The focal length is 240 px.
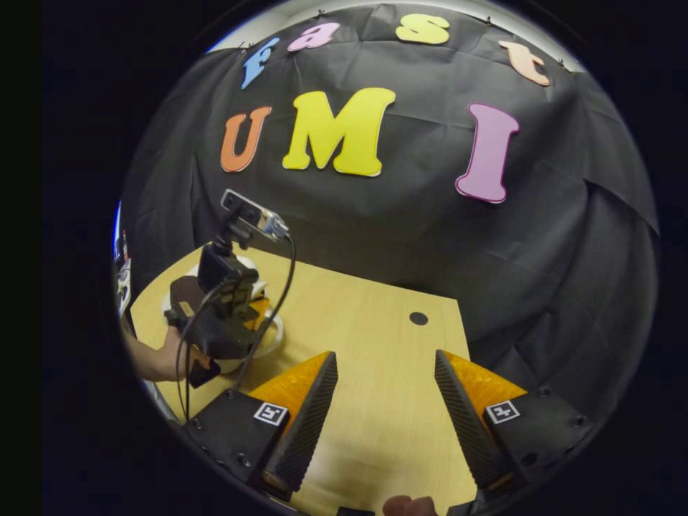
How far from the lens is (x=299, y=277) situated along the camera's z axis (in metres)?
0.728

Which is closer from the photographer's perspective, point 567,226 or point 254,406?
point 254,406

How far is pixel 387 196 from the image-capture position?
60.0cm

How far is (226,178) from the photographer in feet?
2.792

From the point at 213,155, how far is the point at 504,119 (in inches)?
45.41

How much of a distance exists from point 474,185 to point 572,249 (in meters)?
0.484

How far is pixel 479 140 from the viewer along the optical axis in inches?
17.84

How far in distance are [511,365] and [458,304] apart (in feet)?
1.693

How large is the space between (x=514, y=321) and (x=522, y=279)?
0.709 ft

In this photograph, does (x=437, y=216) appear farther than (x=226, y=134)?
No

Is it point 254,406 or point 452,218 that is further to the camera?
point 452,218

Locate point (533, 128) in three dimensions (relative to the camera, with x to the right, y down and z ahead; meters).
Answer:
(0.532, -0.458, 0.384)

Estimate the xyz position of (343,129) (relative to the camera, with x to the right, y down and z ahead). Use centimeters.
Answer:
(-2.1, -43.3, 57.8)

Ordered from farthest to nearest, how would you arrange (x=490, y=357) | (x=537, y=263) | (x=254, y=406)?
(x=490, y=357) > (x=537, y=263) > (x=254, y=406)

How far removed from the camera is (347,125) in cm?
56.9

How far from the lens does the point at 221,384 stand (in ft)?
1.139

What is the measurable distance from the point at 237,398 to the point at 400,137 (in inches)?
26.18

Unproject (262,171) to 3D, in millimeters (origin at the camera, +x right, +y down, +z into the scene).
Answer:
(-319, -362, 761)

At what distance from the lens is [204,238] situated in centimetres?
104.8

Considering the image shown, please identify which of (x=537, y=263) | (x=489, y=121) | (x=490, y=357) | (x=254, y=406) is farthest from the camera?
(x=490, y=357)

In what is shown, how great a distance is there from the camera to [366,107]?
1.735 ft

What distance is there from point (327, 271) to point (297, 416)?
27.88 inches

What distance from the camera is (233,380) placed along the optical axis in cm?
36.0
